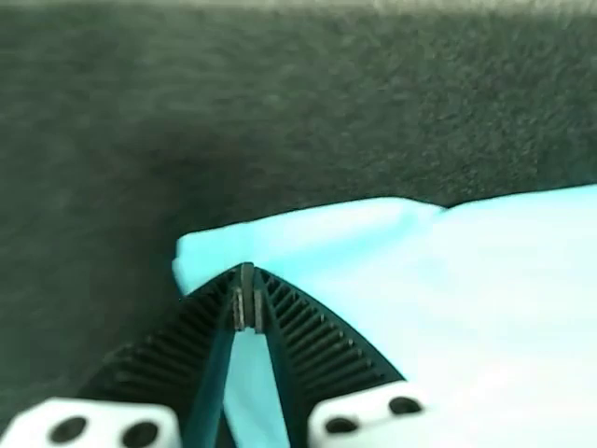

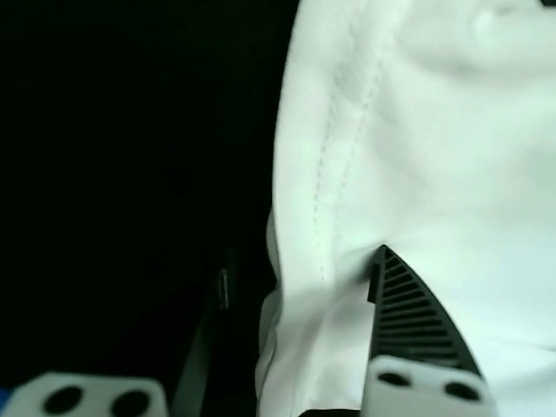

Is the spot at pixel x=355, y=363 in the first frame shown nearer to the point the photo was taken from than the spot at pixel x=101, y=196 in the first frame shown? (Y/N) Y
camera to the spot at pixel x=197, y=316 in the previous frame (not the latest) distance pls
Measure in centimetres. I'd estimate 10.8cm.
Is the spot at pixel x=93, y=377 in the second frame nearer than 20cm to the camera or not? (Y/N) Y
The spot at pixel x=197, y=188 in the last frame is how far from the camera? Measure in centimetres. Estimated at 12.9cm.
